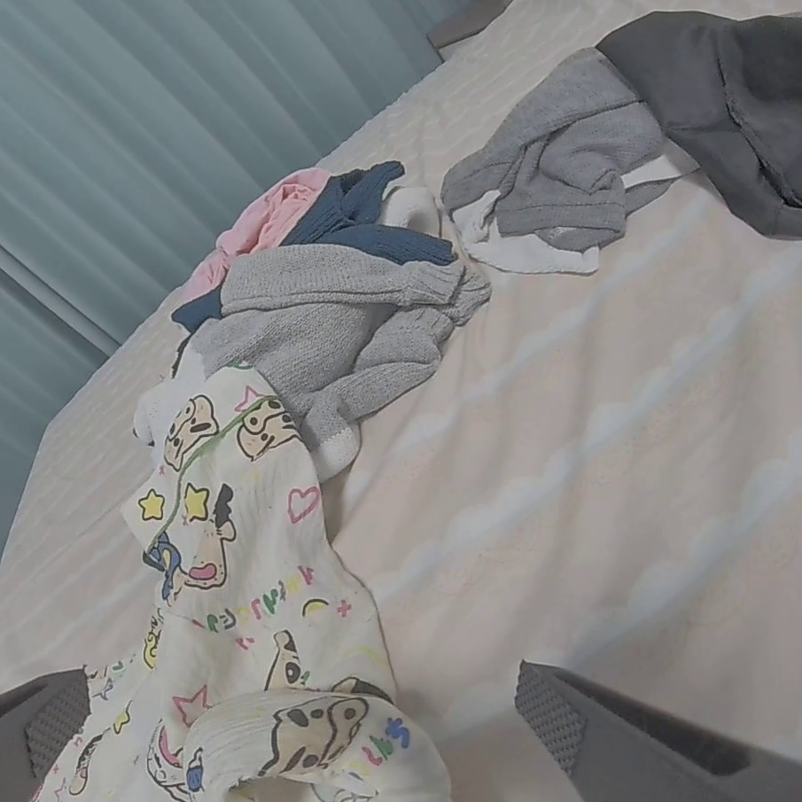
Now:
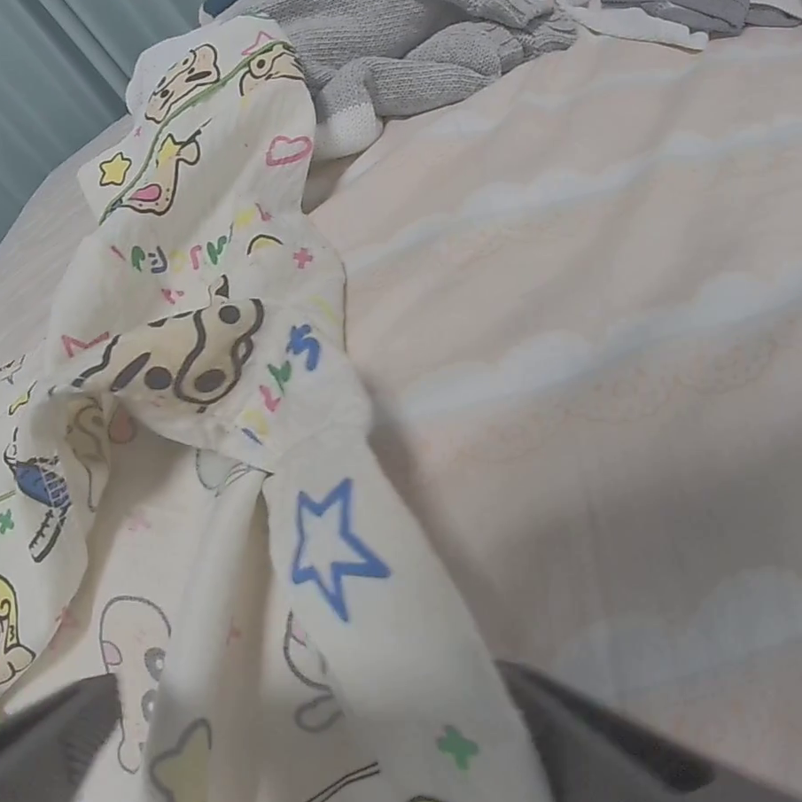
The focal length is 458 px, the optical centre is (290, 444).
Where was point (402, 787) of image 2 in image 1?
out of view
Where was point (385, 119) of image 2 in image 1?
[359, 422]
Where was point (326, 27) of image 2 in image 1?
[292, 358]
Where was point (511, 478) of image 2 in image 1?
[529, 767]
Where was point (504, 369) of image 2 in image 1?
[509, 686]
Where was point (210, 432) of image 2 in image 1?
[326, 776]
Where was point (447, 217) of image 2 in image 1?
[439, 544]
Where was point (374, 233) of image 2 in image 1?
[387, 564]
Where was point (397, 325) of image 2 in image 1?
[427, 656]
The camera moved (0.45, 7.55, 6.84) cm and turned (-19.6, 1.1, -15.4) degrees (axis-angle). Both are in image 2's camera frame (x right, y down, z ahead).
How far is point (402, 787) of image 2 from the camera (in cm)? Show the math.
Same point in image 1: out of view, so can't triangulate
Depth by eye ≈ 7.4 cm
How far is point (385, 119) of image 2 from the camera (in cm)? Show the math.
Same point in image 1: (359, 422)
Lens distortion: too large to triangulate
Depth by eye ≈ 22.2 cm
